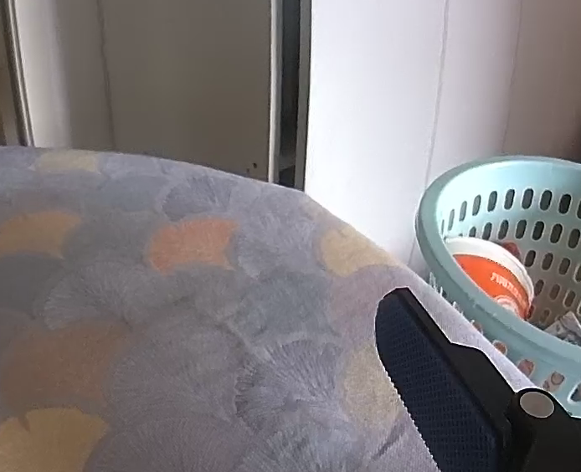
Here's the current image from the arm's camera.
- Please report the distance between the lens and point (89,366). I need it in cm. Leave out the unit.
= 21.0
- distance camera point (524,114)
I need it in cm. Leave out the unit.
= 123.5
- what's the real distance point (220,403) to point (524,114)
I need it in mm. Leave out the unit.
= 1273
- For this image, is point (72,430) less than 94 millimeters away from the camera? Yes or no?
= no
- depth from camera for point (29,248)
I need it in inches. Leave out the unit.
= 10.6
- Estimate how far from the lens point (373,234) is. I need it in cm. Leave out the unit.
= 89.9
